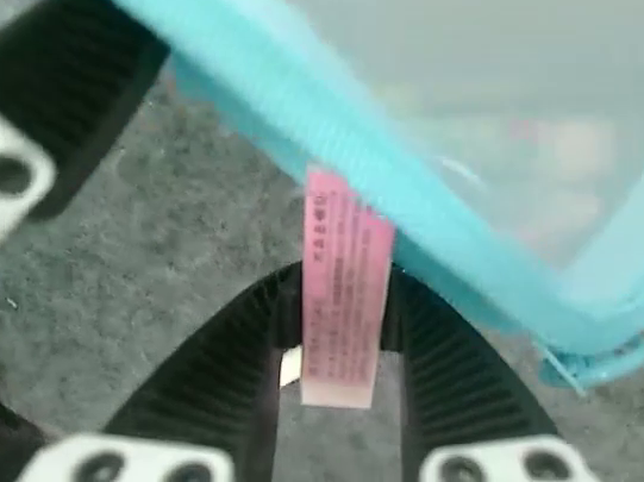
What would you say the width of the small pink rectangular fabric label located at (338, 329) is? About 1.9 centimeters.
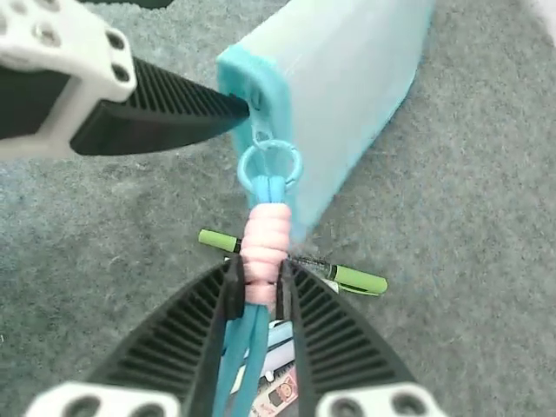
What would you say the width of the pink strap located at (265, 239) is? About 1.6 centimeters.
